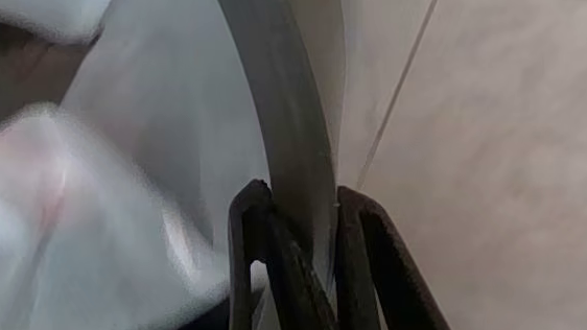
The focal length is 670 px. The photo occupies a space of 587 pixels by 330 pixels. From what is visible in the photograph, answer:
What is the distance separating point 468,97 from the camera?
1.508 ft

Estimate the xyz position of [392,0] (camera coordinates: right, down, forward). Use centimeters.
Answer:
(6.0, -10.0, 43.1)

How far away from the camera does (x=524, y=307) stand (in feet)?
1.822

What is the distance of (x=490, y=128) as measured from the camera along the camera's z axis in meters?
0.470

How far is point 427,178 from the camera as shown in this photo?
0.501 metres

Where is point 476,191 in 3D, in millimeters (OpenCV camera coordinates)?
(133, 20, 499)

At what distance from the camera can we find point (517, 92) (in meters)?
0.450

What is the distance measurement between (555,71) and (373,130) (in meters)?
0.123

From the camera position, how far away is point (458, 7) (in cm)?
42.6

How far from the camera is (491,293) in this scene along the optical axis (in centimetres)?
55.4

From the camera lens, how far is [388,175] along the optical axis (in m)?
0.506

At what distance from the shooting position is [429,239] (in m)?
0.533

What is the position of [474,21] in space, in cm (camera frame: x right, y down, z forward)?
(11.0, -8.7, 42.9)
